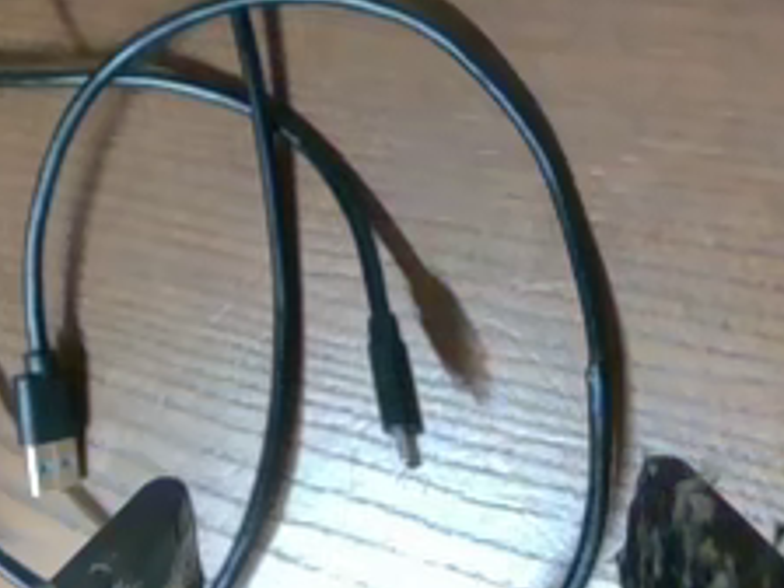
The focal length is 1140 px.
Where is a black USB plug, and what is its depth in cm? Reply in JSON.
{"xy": [50, 407], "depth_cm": 28.2}
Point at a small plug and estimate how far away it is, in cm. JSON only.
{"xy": [383, 337], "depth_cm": 26.0}
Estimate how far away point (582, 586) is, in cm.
24.5
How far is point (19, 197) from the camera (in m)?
0.295
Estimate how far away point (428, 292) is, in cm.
26.1
